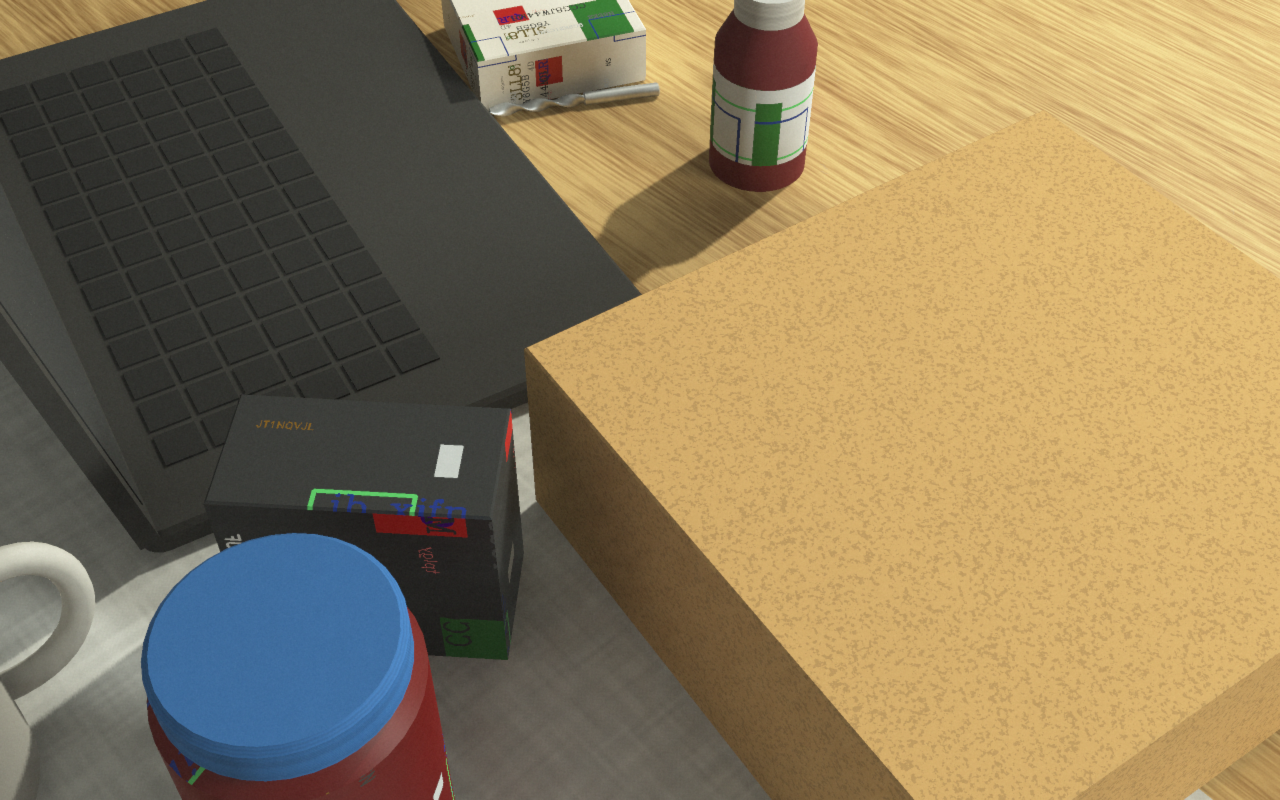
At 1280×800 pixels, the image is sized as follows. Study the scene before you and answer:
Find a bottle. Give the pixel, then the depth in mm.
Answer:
(762,94), 634 mm

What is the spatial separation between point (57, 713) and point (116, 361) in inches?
5.95

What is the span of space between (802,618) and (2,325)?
248mm

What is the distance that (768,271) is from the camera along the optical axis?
51.4 cm

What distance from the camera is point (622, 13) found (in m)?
0.716

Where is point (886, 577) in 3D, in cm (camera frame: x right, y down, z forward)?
(7.2, 5.2, 42.7)

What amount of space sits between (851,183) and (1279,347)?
0.235 meters

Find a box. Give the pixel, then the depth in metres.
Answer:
(387, 501), 0.448 metres

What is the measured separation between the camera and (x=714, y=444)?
461 mm

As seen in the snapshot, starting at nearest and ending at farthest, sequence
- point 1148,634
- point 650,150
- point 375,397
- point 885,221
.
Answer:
point 1148,634 < point 885,221 < point 375,397 < point 650,150

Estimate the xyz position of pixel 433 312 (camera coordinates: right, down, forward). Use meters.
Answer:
(-0.084, -0.036, 0.600)

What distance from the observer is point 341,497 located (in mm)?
449

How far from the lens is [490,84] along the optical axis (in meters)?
0.701

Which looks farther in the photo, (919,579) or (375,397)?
(375,397)

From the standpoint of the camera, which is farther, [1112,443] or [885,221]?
[885,221]

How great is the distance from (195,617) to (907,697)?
189 millimetres

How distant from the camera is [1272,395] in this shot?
18.73 inches

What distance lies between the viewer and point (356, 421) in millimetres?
470

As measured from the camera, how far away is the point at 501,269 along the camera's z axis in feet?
2.026
